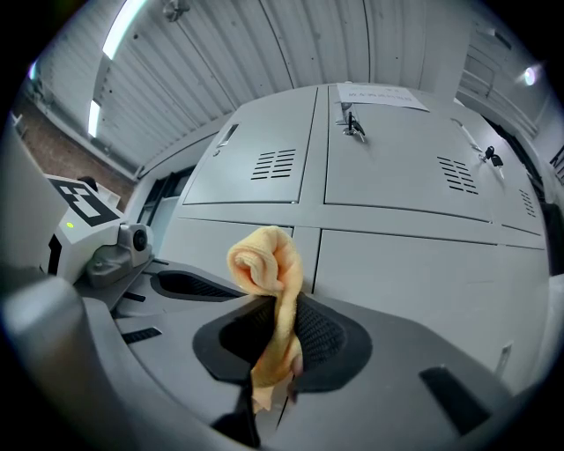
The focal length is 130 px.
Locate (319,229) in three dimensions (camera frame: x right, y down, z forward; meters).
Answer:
(0.039, 0.004, 0.142)

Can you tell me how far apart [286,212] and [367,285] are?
118 millimetres

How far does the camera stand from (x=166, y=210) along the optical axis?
189.9 centimetres

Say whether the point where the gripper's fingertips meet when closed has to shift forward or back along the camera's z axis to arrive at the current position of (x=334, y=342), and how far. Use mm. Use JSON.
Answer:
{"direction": "back", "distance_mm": 52}

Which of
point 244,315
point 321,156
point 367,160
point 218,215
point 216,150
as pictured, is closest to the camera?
point 244,315

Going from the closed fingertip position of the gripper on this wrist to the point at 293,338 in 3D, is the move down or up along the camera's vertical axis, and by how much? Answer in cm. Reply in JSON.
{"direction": "down", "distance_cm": 4.3}

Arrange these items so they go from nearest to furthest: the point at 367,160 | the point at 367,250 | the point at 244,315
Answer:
1. the point at 244,315
2. the point at 367,250
3. the point at 367,160

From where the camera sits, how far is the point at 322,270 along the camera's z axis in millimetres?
127

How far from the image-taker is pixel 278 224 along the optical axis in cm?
16.1

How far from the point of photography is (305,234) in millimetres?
145

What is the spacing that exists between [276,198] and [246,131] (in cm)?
23.7

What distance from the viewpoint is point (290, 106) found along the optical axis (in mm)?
275

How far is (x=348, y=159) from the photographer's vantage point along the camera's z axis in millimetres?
163

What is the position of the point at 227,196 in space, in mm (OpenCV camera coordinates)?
(-93, -49, 209)

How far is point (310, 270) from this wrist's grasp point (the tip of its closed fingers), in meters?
0.042

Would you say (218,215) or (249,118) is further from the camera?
(249,118)

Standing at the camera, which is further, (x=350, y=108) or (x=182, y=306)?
(x=350, y=108)

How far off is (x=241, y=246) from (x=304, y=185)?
116 millimetres

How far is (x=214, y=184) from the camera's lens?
237 mm

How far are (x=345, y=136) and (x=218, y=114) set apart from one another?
2.037m

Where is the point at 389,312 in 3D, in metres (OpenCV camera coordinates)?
(0.098, 0.080, 0.091)

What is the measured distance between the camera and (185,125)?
1500mm

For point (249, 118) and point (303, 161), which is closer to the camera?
point (303, 161)

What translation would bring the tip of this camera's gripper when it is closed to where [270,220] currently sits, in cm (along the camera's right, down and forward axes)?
(-0.9, -6.0, 5.9)

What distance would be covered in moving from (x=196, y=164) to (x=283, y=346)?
8.847 feet

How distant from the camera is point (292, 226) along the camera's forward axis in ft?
0.506

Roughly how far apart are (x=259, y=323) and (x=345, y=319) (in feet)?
0.188
